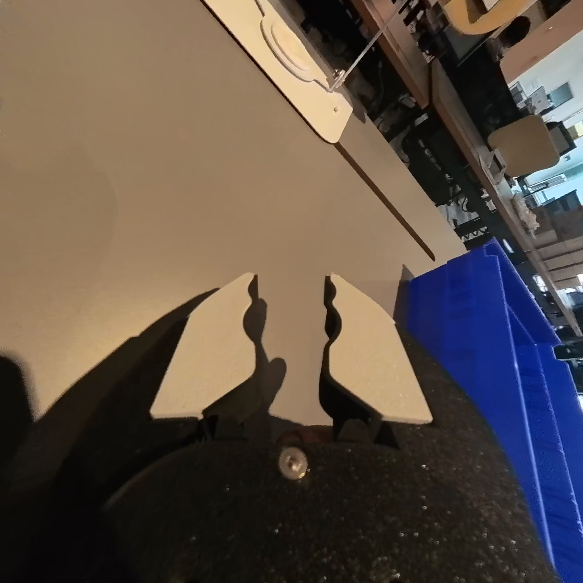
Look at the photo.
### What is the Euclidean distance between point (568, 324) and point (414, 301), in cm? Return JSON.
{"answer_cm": 288.5}

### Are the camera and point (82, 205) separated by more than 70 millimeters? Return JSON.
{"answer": true}

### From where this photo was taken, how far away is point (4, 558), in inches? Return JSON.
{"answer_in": 3.4}

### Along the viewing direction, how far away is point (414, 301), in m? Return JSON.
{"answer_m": 0.314}

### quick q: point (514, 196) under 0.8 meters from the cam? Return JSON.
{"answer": false}

